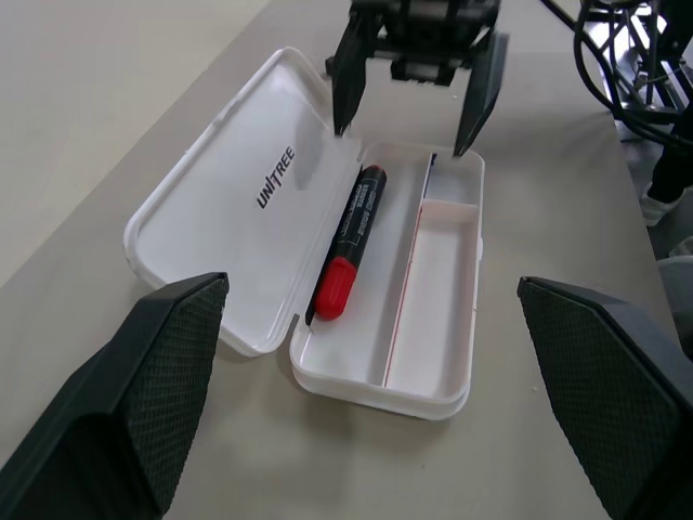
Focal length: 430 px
* **the spot at pixel [669, 205] range from camera:** 110.1 cm
* **the spot at pixel [574, 290] vs the spot at pixel [183, 159] nearer:** The spot at pixel [574, 290]
* **the spot at pixel [297, 421] z distance from camera:** 20.3 cm
